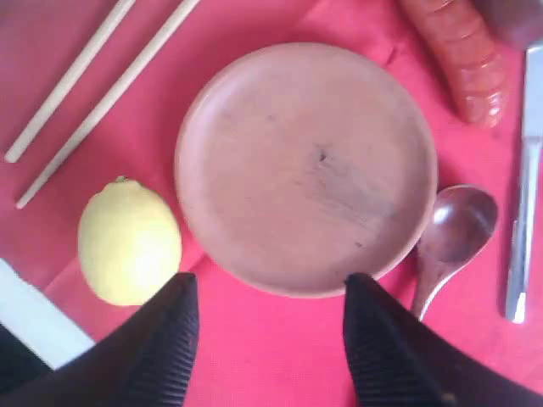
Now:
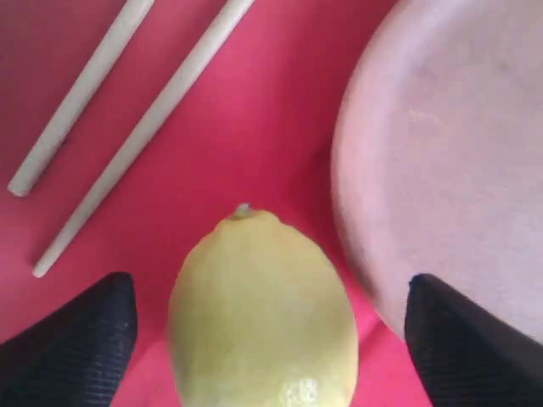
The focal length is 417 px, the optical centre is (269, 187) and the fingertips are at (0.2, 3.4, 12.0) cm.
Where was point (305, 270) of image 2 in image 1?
[150, 213]
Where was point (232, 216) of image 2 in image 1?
[114, 181]
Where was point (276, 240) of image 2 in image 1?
[134, 196]
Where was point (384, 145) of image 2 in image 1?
[206, 153]
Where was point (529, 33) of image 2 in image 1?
[285, 101]
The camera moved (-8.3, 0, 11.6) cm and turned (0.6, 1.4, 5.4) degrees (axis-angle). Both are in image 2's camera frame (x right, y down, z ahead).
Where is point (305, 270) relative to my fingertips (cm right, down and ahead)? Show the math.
Same point in image 1: (150, 213)
Lens distortion: small
With the camera's turn undone = (150, 213) rotated by (-0.6, -1.4, -5.4) degrees = (142, 229)
Shift in x = 142 − 305 = -163 px
Pixels from centre = 142 − 269 = -127 px
Depth = (focal length × move right − pixels from centre × move ahead) ÷ shift = (417 × (-8.3) − (-127) × 11.6) ÷ (-163) = (-3461.1 − (-1473.2)) ÷ (-163) = -1987.9 ÷ (-163) = 12.2 cm
Right of the camera = (x − centre x) × depth ÷ focal length = (305 − 269) × 12.2 ÷ 417 = 1.1 cm
Down from the camera = (y − centre y) × depth ÷ focal length = (270 − 187) × 12.2 ÷ 417 = 2.4 cm
From the fingertips = (right, down, depth) − fingertips = (1.1, 2.4, 12.2) − (0.2, 3.4, 12.0) = (0.9, -1.0, 0.2) cm
Would closing now pinch that exact spot? maybe
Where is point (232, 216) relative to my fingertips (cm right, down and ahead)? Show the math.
Same point in image 1: (114, 181)
Lens distortion: small
With the camera's turn undone = (114, 181) rotated by (-0.6, -1.4, -5.4) degrees = (103, 201)
Shift in x = 103 − 232 = -129 px
Pixels from centre = 103 − 269 = -166 px
Depth = (focal length × move right − pixels from centre × move ahead) ÷ shift = (417 × (-8.3) − (-166) × 11.6) ÷ (-129) = (-3461.1 − (-1925.6)) ÷ (-129) = -1535.5 ÷ (-129) = 11.9 cm
Right of the camera = (x − centre x) × depth ÷ focal length = (232 − 269) × 11.9 ÷ 417 = -1.1 cm
Down from the camera = (y − centre y) × depth ÷ focal length = (216 − 187) × 11.9 ÷ 417 = 0.8 cm
From the fingertips = (right, down, depth) − fingertips = (-1.1, 0.8, 11.9) − (0.2, 3.4, 12.0) = (-1.3, -2.6, -0.1) cm
Would closing now pinch that exact spot? no
